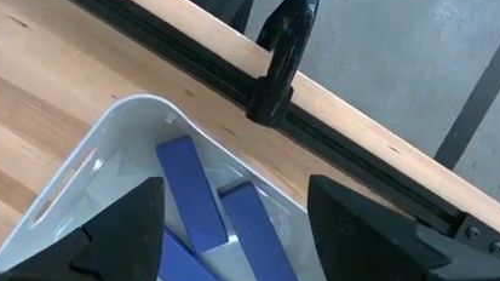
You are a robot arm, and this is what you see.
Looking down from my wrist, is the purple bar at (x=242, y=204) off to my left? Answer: No.
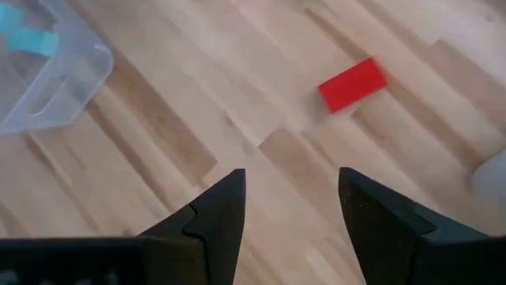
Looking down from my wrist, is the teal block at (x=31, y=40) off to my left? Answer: Yes.
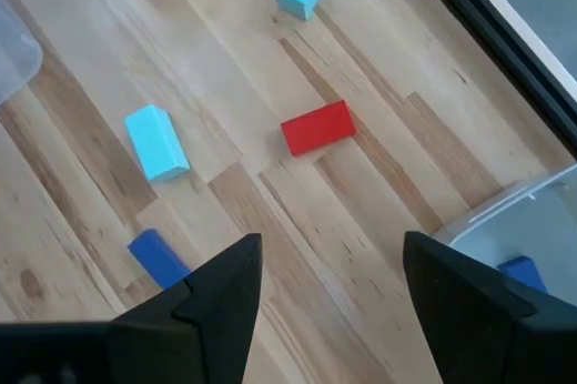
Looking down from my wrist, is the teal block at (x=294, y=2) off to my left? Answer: Yes.
